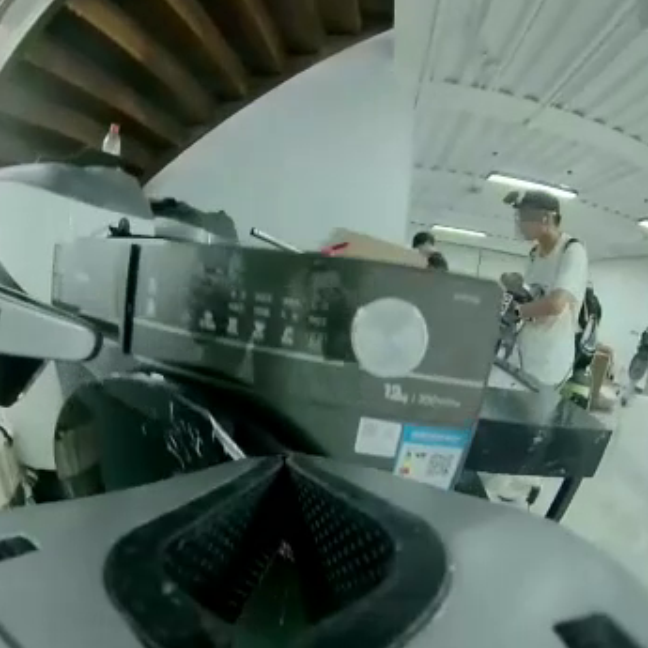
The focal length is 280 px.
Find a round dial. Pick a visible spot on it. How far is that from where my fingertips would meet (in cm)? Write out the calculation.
Where the fingertips would meet: pixel (268, 449), depth ≈ 10.7 cm
Round dial: pixel (395, 335), depth ≈ 22.8 cm
Forward = object depth - fingertip depth = 22.8 - 10.7 = 12.1 cm
Right of the fingertips ≈ 9.8 cm
Down from the fingertips ≈ -3.6 cm
Straight-line distance = sqrt(forward^2 + right^2 + down^2) = sqrt(12.1^2 + 9.8^2 + (-3.6)^2) = 16.0 cm
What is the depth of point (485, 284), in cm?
22.9
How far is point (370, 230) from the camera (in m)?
1.665
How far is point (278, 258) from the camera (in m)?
0.262
